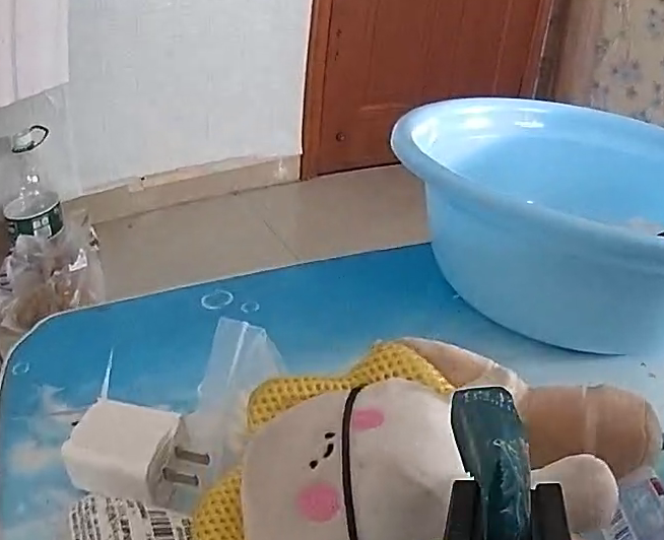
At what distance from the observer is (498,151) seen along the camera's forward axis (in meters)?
0.44

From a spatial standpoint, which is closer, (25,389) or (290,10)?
(25,389)

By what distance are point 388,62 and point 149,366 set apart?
1.66m

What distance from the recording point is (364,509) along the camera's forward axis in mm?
125

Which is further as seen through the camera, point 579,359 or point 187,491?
point 579,359

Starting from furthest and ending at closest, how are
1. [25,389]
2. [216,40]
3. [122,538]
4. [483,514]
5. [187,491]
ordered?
[216,40] > [25,389] > [187,491] > [122,538] > [483,514]

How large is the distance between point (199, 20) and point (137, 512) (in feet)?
4.98

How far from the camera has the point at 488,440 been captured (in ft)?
0.35

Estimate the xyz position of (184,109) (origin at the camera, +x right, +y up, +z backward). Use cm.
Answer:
(-41.2, 42.9, -162.0)

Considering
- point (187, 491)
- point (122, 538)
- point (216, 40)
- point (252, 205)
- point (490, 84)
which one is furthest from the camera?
point (490, 84)

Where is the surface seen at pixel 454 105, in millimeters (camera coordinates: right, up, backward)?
(81, 116, -422)

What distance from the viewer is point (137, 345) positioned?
336mm

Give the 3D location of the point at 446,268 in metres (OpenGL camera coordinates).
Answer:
(0.067, 0.001, -0.365)

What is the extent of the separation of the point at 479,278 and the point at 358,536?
22.7 centimetres

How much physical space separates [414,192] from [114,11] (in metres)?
1.01

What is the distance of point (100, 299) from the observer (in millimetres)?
1315

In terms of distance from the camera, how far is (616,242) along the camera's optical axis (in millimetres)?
246

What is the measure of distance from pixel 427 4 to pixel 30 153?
1.19 meters

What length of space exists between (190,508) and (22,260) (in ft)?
4.26

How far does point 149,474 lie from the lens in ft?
0.75

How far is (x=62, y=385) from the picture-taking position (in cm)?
30.7

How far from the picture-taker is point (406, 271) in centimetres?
40.1

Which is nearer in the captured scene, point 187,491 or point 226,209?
point 187,491
